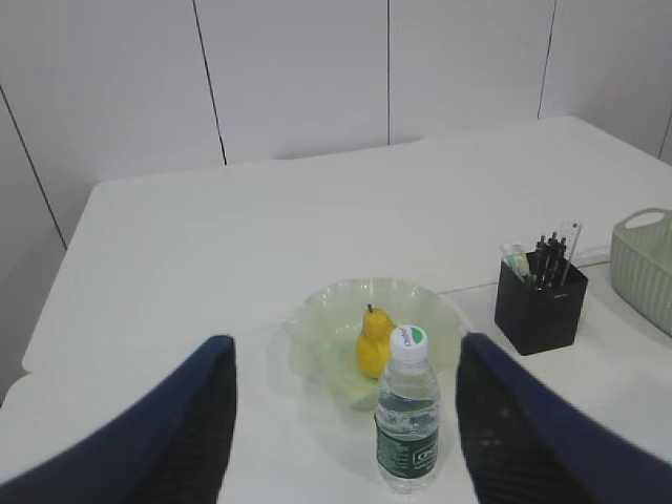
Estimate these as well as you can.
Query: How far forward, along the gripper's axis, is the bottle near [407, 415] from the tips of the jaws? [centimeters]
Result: 26.6
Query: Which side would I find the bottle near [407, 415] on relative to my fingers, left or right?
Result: right
